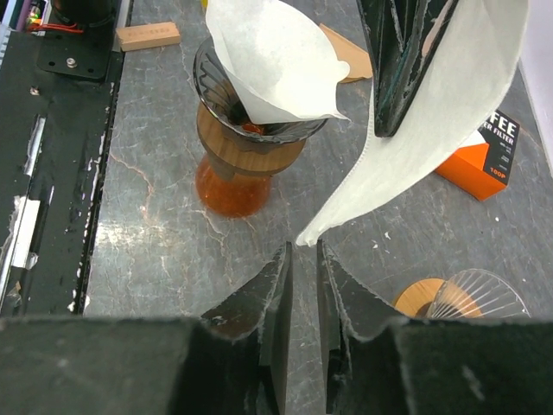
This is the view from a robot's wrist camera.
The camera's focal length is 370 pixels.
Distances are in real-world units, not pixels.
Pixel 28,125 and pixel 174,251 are 21 cm apart.
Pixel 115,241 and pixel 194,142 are 15 cm apart.
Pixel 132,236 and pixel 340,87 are 36 cm apart.
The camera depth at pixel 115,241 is 41 cm.
